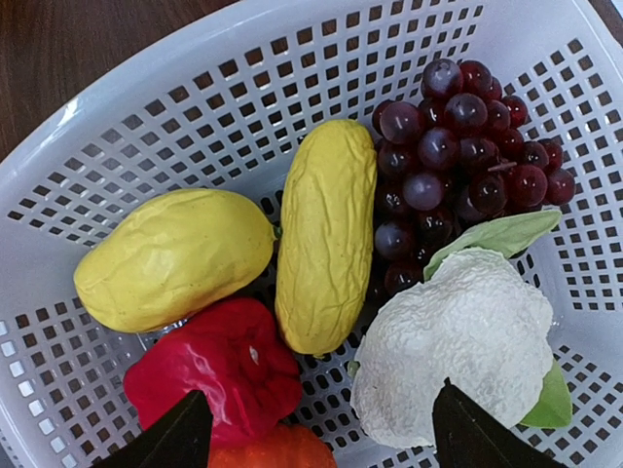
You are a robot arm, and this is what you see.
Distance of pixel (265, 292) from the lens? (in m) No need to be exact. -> 0.19
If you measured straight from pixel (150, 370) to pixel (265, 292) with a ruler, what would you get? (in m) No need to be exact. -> 0.08
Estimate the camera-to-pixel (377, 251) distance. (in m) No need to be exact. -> 0.16
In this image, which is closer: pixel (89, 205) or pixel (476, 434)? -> pixel (476, 434)
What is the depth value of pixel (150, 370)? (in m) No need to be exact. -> 0.13
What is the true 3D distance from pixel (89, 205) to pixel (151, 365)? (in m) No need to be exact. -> 0.08
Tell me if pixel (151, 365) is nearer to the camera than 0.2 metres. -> Yes.
